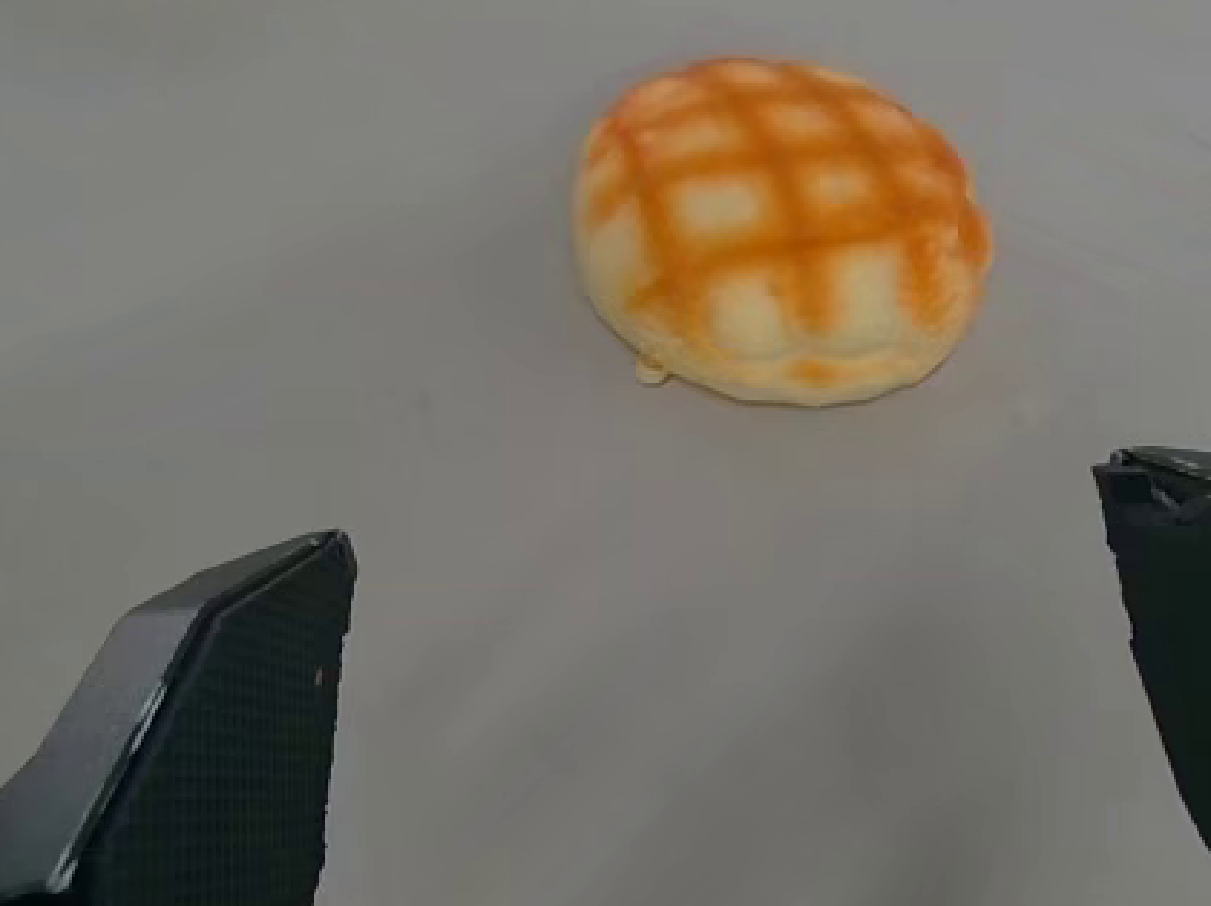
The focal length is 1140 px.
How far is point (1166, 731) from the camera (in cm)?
9.2
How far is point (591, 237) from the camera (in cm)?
22.2
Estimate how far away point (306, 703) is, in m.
0.091
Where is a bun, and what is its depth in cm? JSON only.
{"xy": [783, 225], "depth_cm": 21.1}
